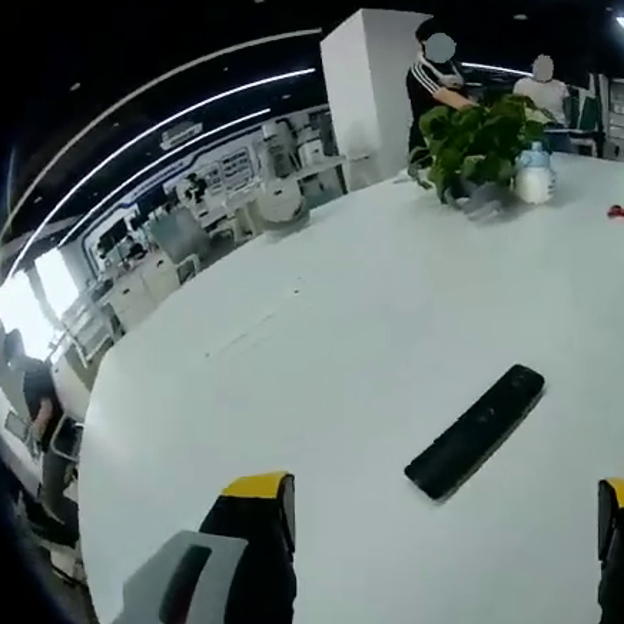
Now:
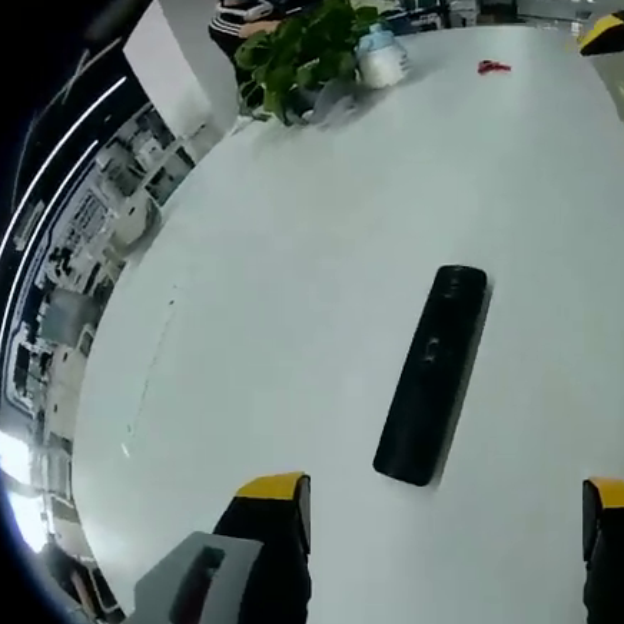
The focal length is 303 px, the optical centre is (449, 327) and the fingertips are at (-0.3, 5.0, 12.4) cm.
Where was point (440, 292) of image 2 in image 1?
[508, 380]
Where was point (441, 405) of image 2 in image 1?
[476, 451]
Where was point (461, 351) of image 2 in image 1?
[505, 423]
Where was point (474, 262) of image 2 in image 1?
[541, 370]
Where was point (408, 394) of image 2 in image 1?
[457, 433]
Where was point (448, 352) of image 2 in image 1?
[497, 422]
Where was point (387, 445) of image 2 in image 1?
[426, 459]
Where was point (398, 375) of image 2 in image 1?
[455, 420]
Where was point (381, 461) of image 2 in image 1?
[414, 469]
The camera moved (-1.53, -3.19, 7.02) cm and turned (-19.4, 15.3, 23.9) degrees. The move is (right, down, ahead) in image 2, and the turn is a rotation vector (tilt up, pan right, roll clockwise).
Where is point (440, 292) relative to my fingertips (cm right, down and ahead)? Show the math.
Same point in image 1: (508, 380)
Lens distortion: small
Without the rotation = (508, 380) rotated by (19.4, -15.3, -23.9) degrees = (423, 267)
Shift in y = 267 - 292 = -25 px
Pixels from centre = 267 - 327 = -60 px
Depth = (focal length · move down - pixels from centre · move ahead) / shift = (303 · (-3.19) - (-60) · 7.02) / (-25) = (-966.57 - (-421.2)) / (-25) = -545.37 / (-25) = 21.8 cm
Right of the camera = (x - centre x) · depth / focal length = (440 - 449) · 21.8 / 303 = -0.6 cm
Down from the camera = (y - centre y) · depth / focal length = (292 - 327) · 21.8 / 303 = -2.5 cm
From the fingertips = (right, down, depth) - fingertips = (-0.6, -2.5, 21.8) - (-0.3, 5.0, 12.4) = (-0.3, -7.5, 9.4) cm
Would the fingertips close on that exact spot? no
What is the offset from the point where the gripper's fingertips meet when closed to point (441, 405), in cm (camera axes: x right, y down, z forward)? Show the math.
Same point in image 1: (476, 451)
Lens distortion: too large to triangulate
Depth ≈ 18.2 cm
Right of the camera = (x - centre x) · depth / focal length = (441 - 449) · 18.2 / 303 = -0.5 cm
Down from the camera = (y - centre y) · depth / focal length = (405 - 327) · 18.2 / 303 = 4.7 cm
From the fingertips = (right, down, depth) - fingertips = (-0.5, 4.7, 18.2) - (-0.3, 5.0, 12.4) = (-0.2, -0.3, 5.8) cm
Would the fingertips close on that exact spot? no
